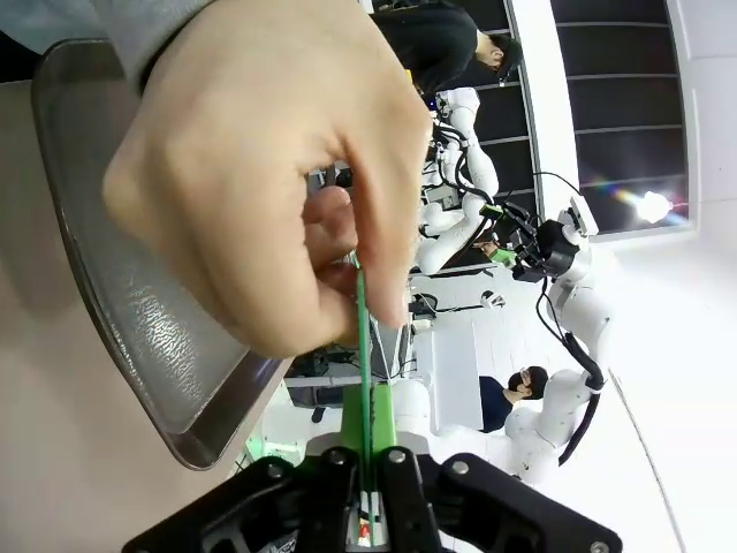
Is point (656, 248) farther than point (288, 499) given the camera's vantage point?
Yes

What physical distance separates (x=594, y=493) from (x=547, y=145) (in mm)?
4400

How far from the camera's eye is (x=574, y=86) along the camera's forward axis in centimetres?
474.1

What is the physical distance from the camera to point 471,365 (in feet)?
7.76

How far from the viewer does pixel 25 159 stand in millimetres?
297

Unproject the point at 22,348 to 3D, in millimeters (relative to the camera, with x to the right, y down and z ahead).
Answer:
(-323, 63, 285)

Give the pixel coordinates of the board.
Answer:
(365, 379)

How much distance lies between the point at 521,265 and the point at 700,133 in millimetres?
5962

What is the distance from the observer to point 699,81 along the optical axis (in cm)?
380.0

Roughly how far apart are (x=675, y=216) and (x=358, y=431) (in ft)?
22.54

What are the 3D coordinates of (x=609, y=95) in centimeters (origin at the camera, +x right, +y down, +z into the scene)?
(330.5, -255.3, 464.8)

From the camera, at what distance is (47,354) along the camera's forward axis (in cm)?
31.4

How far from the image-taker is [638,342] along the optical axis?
3.74 m

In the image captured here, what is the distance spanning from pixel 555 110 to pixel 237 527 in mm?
5973

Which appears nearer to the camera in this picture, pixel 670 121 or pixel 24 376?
pixel 24 376

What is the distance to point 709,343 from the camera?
3256 mm

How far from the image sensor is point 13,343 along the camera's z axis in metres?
0.28

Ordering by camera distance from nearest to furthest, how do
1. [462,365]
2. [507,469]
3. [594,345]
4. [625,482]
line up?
1. [594,345]
2. [507,469]
3. [462,365]
4. [625,482]
